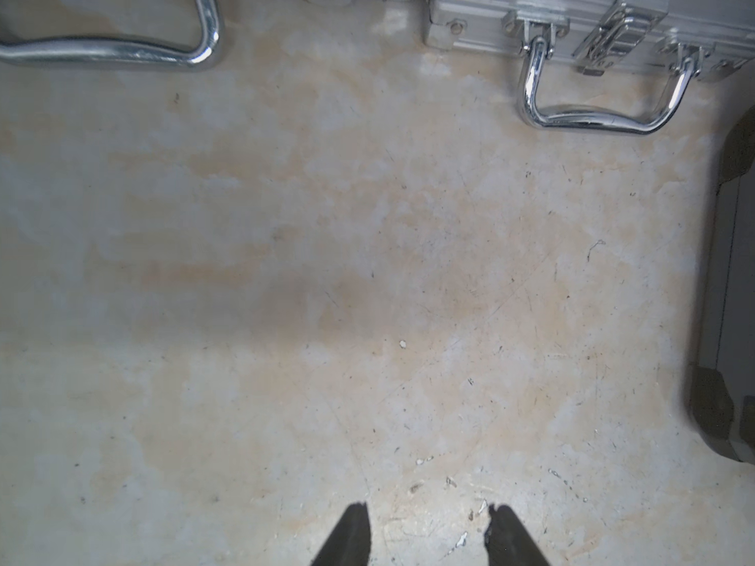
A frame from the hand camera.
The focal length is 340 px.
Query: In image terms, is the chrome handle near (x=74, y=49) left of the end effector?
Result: yes
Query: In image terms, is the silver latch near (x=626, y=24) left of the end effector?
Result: no
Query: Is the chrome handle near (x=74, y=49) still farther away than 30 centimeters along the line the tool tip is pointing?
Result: no
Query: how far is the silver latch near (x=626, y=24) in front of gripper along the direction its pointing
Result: Around 152 millimeters to go.
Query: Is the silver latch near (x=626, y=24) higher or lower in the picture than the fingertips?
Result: The silver latch near (x=626, y=24) is higher in the picture.
